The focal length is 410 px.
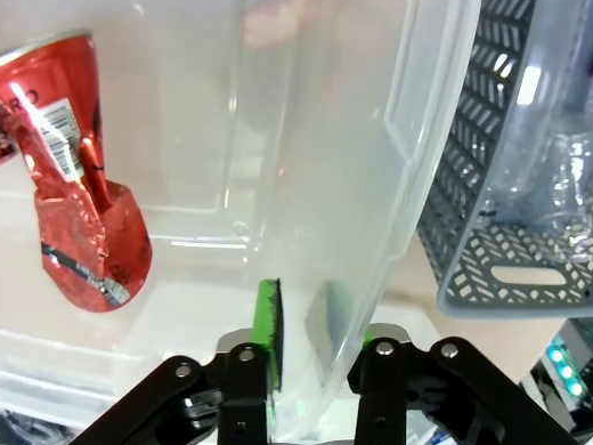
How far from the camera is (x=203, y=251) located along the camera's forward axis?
27.4 centimetres

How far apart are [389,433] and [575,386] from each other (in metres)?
2.21

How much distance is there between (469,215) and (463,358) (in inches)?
5.43

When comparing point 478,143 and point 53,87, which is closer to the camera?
point 53,87

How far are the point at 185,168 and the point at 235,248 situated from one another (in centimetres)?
6.7

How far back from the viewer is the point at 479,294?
269 mm

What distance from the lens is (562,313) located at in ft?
0.89

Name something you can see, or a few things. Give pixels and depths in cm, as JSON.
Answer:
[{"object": "red can", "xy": [72, 158], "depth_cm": 12.5}]

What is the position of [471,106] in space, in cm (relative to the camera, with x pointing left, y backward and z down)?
(-11.1, -23.8, -7.3)

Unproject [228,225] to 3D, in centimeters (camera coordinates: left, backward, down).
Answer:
(4.4, -26.6, 0.2)

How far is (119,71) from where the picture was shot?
19.4 centimetres

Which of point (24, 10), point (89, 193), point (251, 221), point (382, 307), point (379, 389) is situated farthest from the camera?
point (382, 307)

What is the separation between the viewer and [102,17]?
0.17 metres

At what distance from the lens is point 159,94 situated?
0.21m

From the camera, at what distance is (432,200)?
0.28m

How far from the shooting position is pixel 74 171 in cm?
12.8

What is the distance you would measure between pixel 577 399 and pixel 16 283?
2.25 m

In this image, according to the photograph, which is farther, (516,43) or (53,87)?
(516,43)
